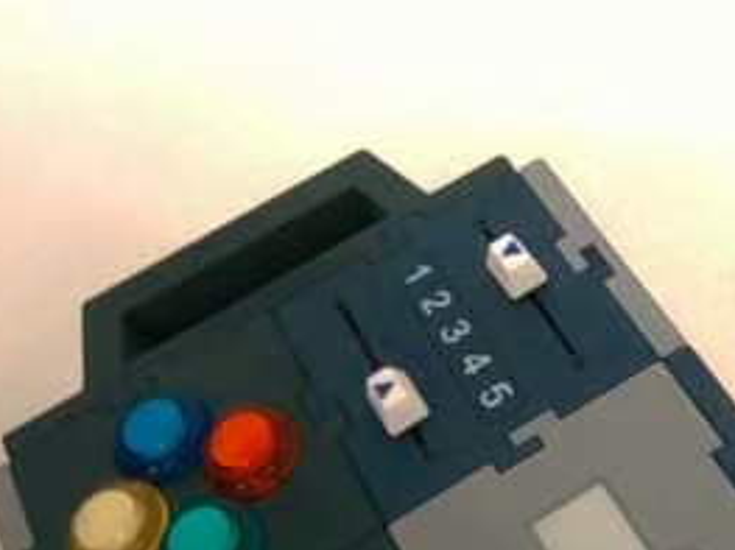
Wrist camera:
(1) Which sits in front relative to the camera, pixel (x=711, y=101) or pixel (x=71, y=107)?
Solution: Pixel (x=711, y=101).
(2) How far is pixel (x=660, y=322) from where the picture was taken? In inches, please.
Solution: Around 14.6 inches.
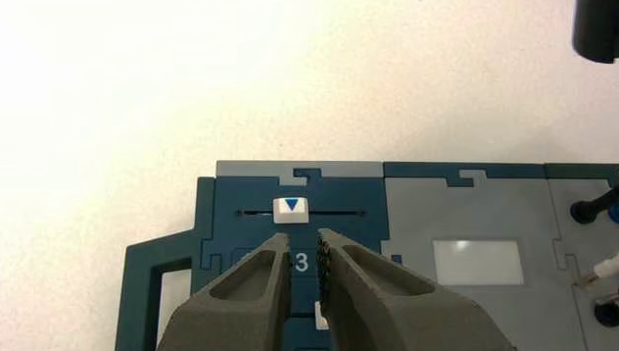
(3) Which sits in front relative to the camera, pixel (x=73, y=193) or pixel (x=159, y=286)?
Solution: Pixel (x=159, y=286).
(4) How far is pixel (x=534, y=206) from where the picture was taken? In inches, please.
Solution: Around 10.1 inches.
